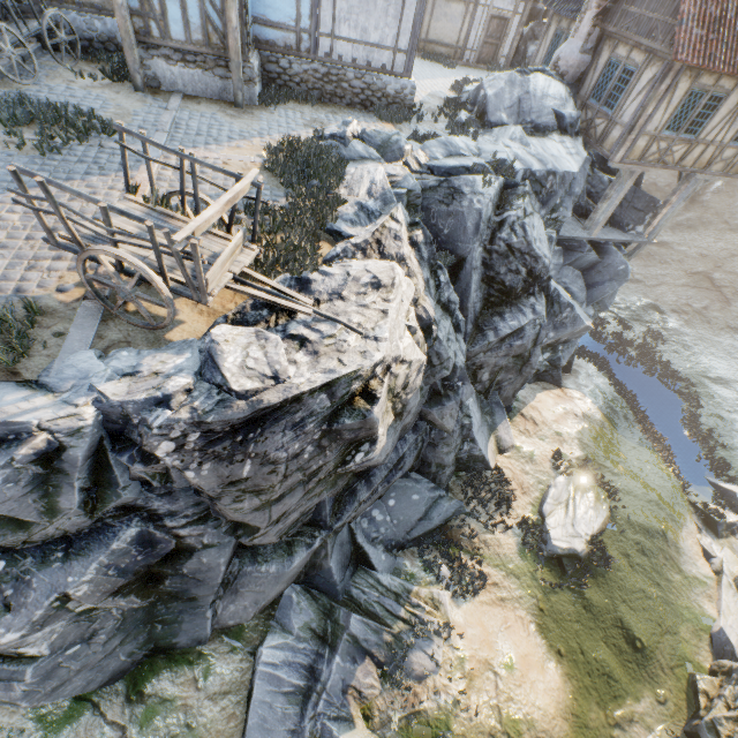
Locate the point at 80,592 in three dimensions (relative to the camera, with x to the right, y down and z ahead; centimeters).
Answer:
(-375, 290, 479)

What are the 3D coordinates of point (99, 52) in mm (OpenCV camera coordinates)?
(-8004, -9409, 10969)

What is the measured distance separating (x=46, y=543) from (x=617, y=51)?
2072 cm

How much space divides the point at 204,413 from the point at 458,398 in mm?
6459

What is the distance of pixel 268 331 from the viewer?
494 centimetres

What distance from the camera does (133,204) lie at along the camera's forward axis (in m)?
5.22

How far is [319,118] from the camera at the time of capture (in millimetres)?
11297

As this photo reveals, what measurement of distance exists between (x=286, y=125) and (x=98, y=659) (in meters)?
12.7

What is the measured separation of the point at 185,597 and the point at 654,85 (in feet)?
62.8

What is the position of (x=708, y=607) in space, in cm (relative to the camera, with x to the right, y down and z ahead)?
(1163, 815, 1263)

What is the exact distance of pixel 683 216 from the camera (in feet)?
97.7

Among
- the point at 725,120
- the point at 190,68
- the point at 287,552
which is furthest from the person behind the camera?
the point at 725,120

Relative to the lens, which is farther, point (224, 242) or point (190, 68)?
point (190, 68)

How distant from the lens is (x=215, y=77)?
34.2ft

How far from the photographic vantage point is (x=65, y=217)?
4027 millimetres

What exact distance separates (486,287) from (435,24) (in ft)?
56.0

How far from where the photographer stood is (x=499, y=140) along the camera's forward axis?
12.2 m

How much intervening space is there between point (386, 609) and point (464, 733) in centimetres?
285

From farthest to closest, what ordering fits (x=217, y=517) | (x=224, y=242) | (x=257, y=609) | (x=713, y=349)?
(x=713, y=349) → (x=257, y=609) → (x=217, y=517) → (x=224, y=242)

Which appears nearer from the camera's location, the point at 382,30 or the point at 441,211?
the point at 441,211

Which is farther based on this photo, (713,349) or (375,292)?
(713,349)

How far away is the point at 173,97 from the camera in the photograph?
10180 mm

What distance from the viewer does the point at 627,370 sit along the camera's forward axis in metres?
21.5
